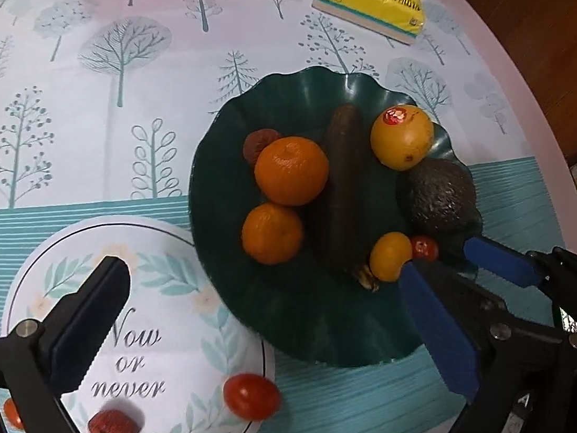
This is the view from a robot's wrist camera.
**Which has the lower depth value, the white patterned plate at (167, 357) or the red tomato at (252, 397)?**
The red tomato

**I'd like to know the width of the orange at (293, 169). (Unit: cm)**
4.4 cm

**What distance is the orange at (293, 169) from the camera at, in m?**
0.192 m

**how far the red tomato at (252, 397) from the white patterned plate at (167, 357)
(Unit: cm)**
6.2 cm

